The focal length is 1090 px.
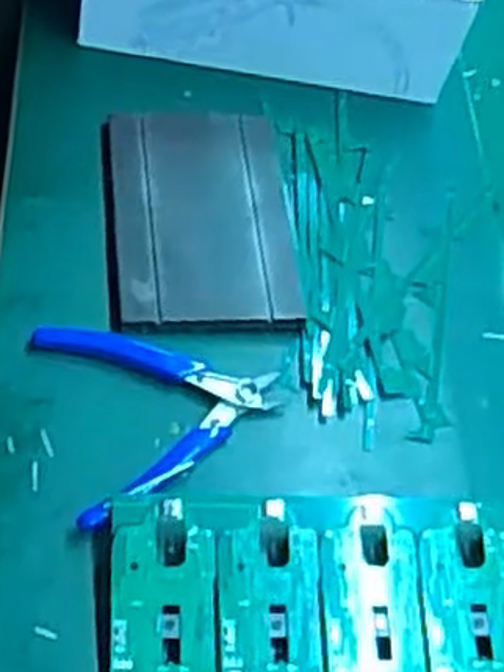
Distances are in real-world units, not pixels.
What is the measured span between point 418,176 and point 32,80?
24.2 cm

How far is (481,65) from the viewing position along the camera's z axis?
763 millimetres

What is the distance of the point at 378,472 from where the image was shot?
0.550 m

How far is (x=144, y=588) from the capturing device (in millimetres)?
480

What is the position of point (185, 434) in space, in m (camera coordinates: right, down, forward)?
(-0.033, 0.048, 0.535)

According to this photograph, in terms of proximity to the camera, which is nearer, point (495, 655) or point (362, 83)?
point (495, 655)

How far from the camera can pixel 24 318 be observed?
0.550 m

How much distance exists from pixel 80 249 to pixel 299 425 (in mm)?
151

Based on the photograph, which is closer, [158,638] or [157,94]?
[158,638]

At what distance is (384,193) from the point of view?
65.6 cm

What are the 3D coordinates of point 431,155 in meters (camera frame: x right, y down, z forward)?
(0.114, -0.115, 0.691)

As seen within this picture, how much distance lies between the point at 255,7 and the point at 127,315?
20.8 cm

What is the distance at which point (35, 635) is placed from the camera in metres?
0.477

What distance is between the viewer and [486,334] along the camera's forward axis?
2.029ft

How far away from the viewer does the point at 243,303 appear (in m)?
0.576

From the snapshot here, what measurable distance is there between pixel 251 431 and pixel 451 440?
0.352 ft

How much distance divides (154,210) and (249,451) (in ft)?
0.468

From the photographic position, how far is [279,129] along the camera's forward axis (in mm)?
660

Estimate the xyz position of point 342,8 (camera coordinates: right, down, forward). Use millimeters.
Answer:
(53, -194, 639)

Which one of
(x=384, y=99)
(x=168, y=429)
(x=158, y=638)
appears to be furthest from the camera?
(x=384, y=99)

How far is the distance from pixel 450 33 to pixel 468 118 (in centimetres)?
8.4

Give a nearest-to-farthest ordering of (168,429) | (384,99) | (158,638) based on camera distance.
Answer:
1. (158,638)
2. (168,429)
3. (384,99)

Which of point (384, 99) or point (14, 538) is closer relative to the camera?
point (14, 538)
